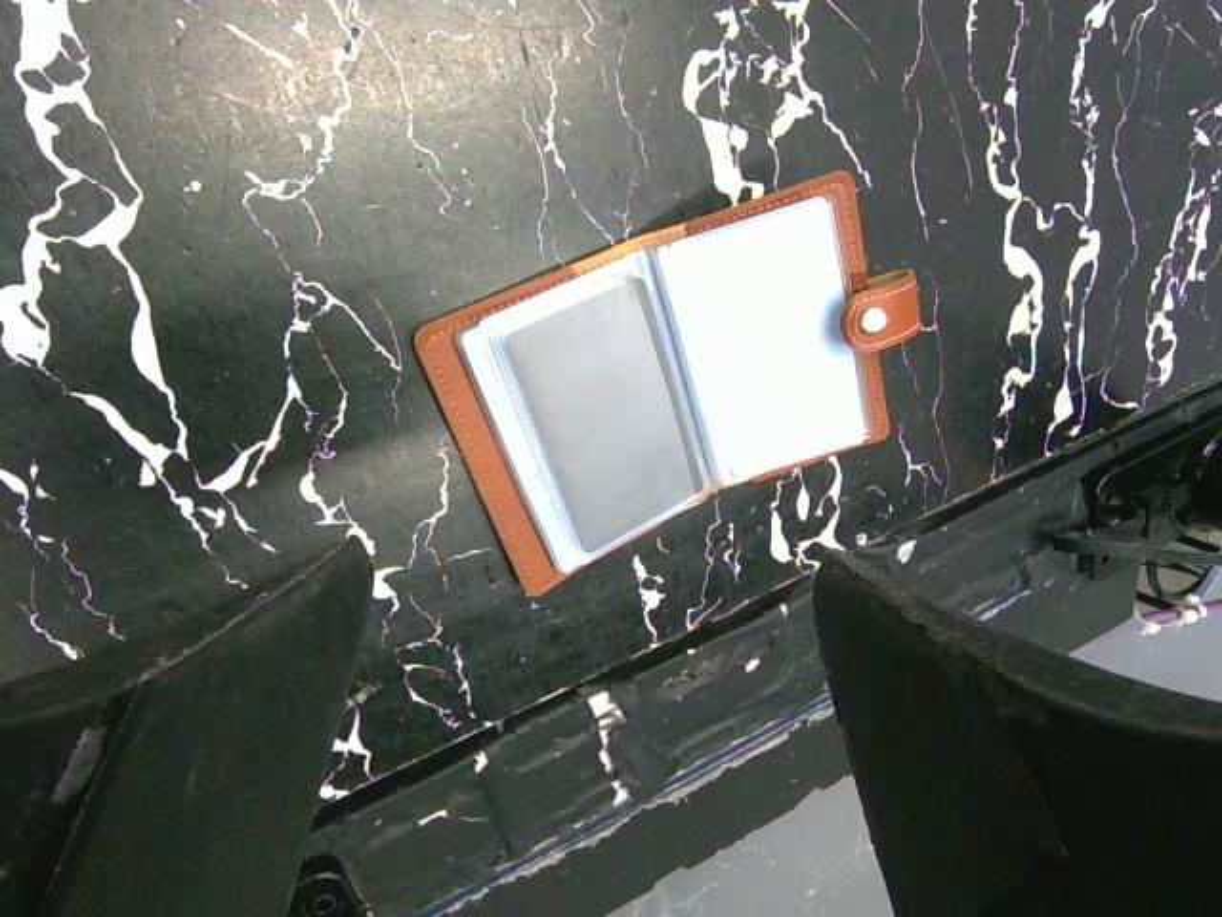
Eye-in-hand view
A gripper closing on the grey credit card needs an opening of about 51 mm.
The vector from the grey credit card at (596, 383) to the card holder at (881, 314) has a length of 100 mm.
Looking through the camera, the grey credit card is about 254 mm away.
